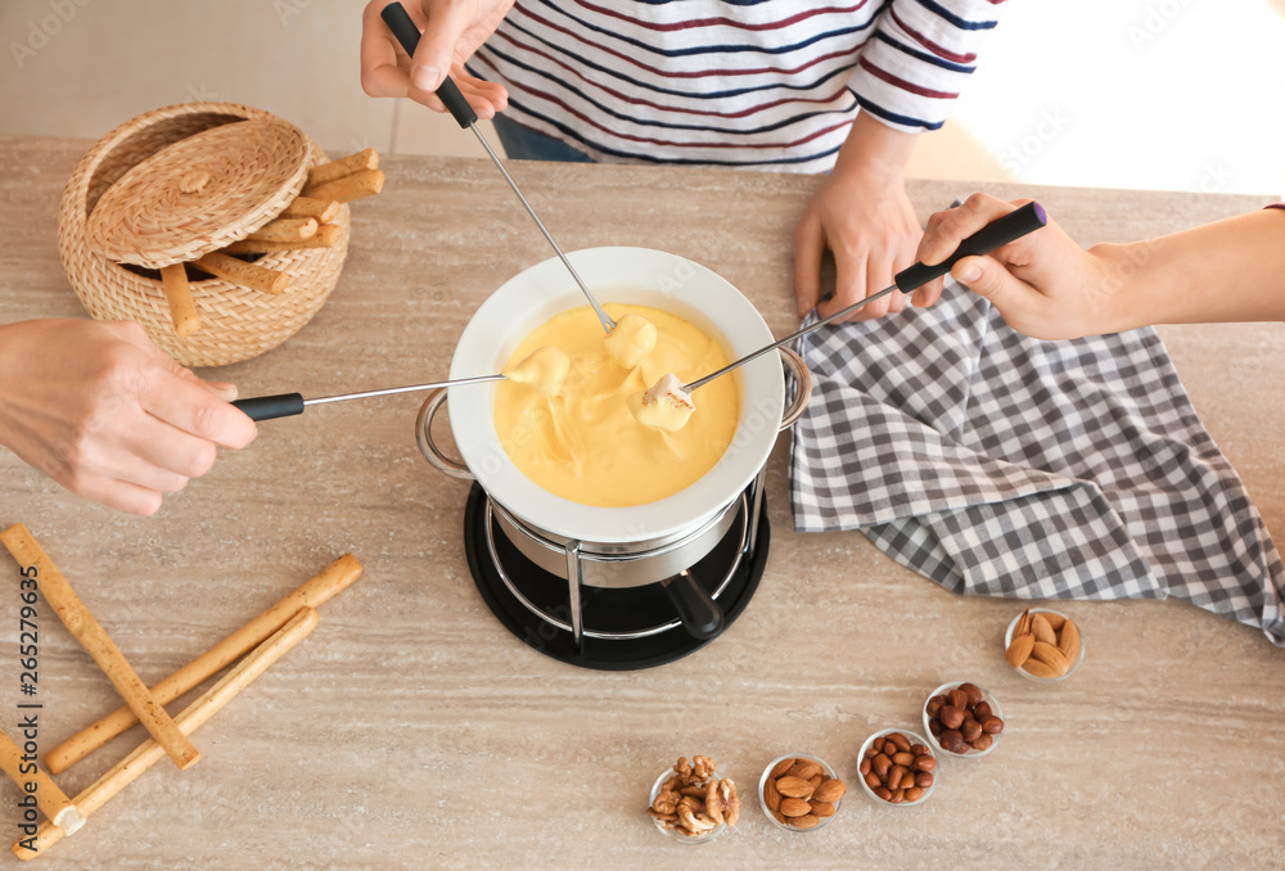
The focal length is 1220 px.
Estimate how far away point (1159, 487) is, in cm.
82.7
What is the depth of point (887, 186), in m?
0.924
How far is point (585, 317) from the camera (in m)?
0.765
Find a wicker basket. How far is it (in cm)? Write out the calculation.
Pixel: (212, 298)
Endpoints: (76, 167), (292, 334)
Apparent span = √((292 - 76)² + (334 - 167)²) = 273 px
Actual span ≈ 18.5 cm
Distance = focal length · actual span / apparent span = 1220 · 18.5 / 273 = 82.7 cm
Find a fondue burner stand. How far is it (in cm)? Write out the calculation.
Pixel: (616, 576)
Endpoints: (469, 568), (766, 560)
Apparent span = √((766 - 469)² + (568 - 560)²) = 297 px
Actual span ≈ 19.2 cm
Distance = focal length · actual span / apparent span = 1220 · 19.2 / 297 = 78.9 cm
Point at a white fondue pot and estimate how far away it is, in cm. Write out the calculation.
Pixel: (594, 526)
Endpoints: (505, 529), (740, 294)
Apparent span = √((740 - 505)² + (529 - 294)²) = 332 px
Actual span ≈ 19.8 cm
Distance = focal length · actual span / apparent span = 1220 · 19.8 / 332 = 72.8 cm
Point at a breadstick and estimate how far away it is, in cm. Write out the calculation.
Pixel: (210, 662)
Endpoints: (50, 767), (359, 564)
Apparent span = √((359 - 50)² + (767 - 564)²) = 370 px
Actual span ≈ 23.4 cm
Distance = focal length · actual span / apparent span = 1220 · 23.4 / 370 = 77.2 cm
